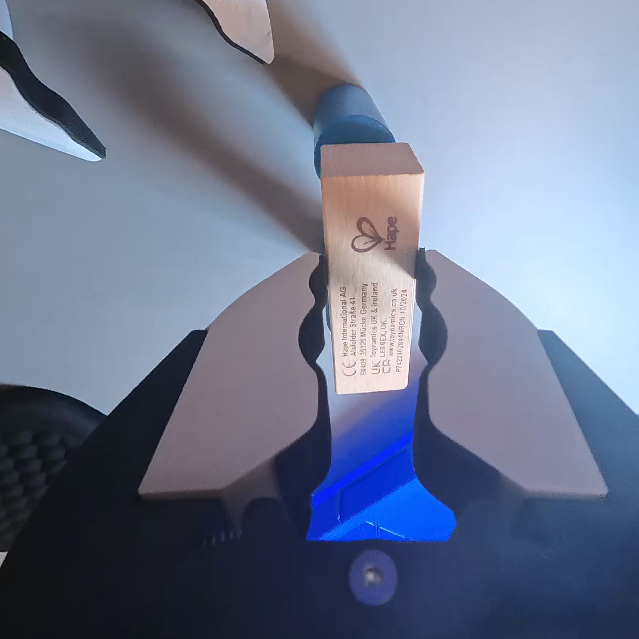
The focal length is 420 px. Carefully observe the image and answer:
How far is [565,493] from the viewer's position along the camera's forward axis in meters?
0.060

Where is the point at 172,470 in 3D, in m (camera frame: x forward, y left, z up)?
(0.071, 0.022, -0.023)

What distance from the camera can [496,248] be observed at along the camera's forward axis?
22.9 centimetres

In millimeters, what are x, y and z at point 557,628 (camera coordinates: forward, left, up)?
(45, -26, -33)

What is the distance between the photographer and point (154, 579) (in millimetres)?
57

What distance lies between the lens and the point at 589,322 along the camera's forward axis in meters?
0.265

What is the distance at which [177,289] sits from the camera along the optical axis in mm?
249

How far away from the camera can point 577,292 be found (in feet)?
0.813

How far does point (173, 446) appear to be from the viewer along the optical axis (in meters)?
0.075

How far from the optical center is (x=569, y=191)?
0.673 ft

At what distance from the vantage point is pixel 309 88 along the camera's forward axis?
179mm
